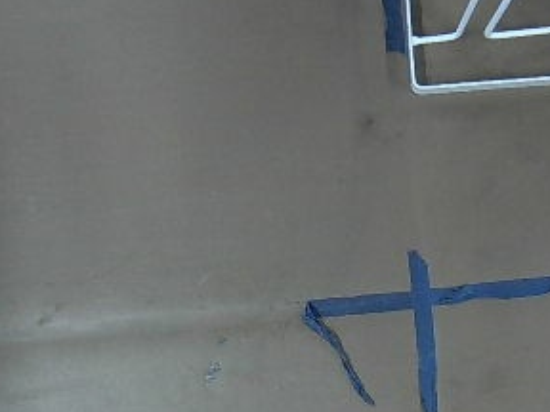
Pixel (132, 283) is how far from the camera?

19.5 inches

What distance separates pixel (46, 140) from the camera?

20.0 inches

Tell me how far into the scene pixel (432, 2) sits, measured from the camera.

19.4 inches

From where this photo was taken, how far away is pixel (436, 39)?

19.1 inches

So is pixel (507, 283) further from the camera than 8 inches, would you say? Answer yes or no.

yes

